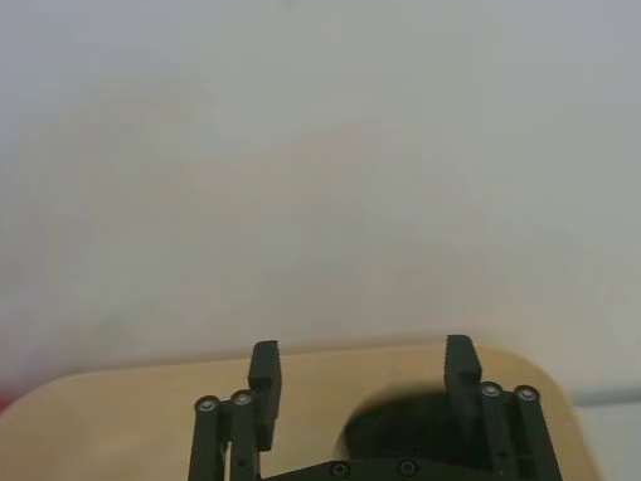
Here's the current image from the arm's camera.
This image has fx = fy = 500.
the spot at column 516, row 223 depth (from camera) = 25.1 cm
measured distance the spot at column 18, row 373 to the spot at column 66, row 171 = 20.1 cm
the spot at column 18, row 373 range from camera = 37.3 cm
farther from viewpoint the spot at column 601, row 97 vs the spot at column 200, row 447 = the spot at column 601, row 97
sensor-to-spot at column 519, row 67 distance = 20.1 cm
